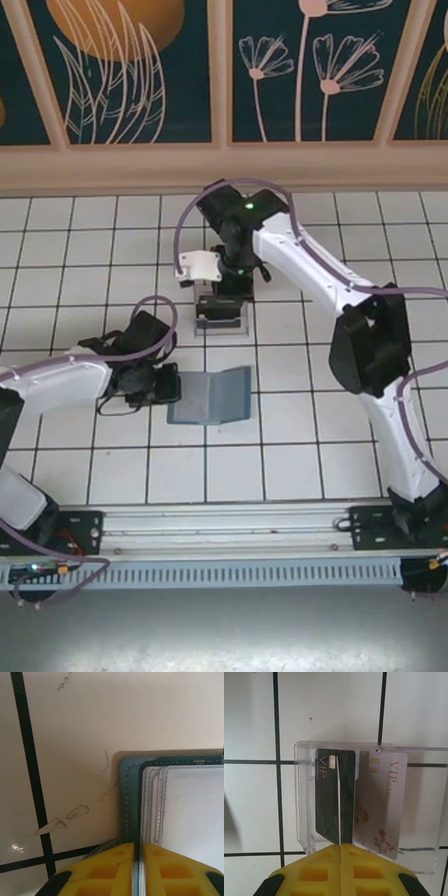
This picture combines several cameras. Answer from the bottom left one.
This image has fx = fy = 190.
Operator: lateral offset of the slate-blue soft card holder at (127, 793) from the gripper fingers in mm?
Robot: Left 6 millimeters
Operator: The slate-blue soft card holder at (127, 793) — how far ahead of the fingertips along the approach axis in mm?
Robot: Approximately 8 millimeters
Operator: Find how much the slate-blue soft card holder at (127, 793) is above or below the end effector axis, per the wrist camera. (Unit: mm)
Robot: Up 30 millimeters
